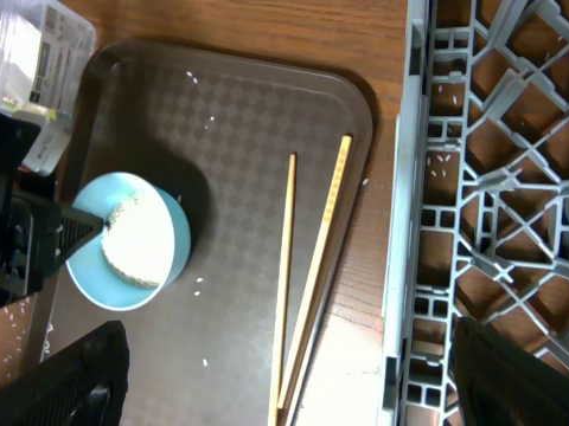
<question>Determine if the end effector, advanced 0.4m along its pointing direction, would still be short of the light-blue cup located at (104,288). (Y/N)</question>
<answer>N</answer>
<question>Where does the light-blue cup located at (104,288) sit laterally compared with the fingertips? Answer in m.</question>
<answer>0.18m left, more or less.</answer>
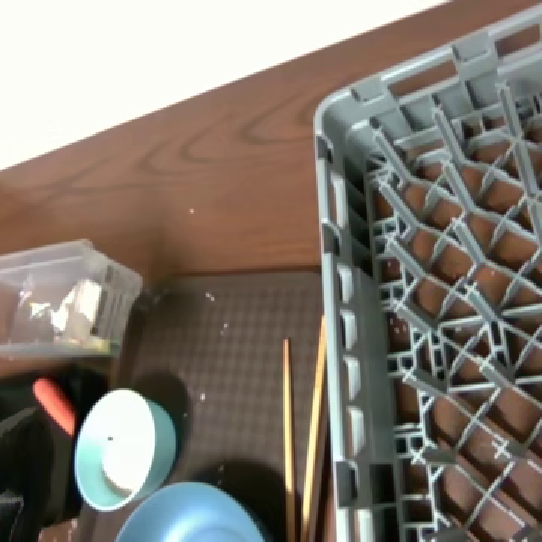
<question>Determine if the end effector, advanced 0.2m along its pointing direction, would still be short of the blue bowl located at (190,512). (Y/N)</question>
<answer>Y</answer>
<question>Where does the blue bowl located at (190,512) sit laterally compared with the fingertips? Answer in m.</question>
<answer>0.12m left, more or less.</answer>
